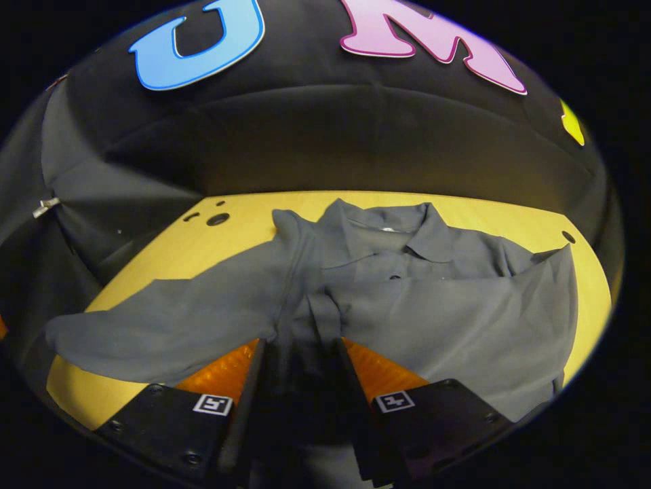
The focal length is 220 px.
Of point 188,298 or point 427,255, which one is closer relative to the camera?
point 188,298

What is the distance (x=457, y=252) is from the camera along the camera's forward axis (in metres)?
0.274

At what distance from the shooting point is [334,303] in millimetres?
201

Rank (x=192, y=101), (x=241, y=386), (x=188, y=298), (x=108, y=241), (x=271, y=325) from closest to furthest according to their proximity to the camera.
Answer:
(x=241, y=386) → (x=271, y=325) → (x=188, y=298) → (x=192, y=101) → (x=108, y=241)

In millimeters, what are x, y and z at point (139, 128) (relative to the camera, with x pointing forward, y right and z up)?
(289, -409, 317)

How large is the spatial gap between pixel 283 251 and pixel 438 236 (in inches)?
9.07

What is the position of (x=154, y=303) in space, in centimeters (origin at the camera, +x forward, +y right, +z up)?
(21.1, -22.1, -8.8)

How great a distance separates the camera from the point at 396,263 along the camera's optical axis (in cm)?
27.0

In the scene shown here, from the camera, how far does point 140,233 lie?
0.470m

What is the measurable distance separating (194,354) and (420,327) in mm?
213

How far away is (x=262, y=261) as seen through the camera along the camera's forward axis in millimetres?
271

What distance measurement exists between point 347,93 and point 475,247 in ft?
1.103

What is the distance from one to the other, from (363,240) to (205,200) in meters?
0.466

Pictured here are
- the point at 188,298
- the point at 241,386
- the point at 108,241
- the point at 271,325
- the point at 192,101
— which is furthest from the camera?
the point at 108,241

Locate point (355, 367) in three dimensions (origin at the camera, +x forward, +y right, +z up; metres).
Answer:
(0.101, 0.019, -0.076)

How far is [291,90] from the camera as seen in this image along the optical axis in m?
0.274

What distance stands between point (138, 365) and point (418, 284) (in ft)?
1.026

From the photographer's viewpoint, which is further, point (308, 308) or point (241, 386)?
point (308, 308)

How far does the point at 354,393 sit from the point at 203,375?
7.5 centimetres

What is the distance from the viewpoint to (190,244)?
35.7cm

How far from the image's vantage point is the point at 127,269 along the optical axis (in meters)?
0.305

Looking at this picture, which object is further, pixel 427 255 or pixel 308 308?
pixel 427 255

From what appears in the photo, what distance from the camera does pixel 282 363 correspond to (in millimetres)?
149
